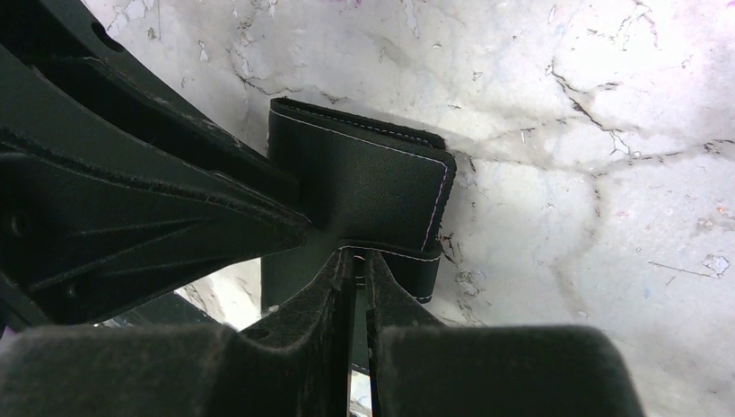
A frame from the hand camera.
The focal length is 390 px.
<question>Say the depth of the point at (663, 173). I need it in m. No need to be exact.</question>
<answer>Maybe 0.12m.</answer>
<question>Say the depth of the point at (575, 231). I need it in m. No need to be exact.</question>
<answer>Maybe 0.13m.</answer>
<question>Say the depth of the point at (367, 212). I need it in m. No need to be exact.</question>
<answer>Maybe 0.15m.</answer>
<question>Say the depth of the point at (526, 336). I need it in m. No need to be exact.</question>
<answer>Maybe 0.03m.</answer>
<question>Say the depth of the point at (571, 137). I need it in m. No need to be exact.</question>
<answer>Maybe 0.12m.</answer>
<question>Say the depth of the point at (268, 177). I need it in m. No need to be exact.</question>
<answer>Maybe 0.15m.</answer>
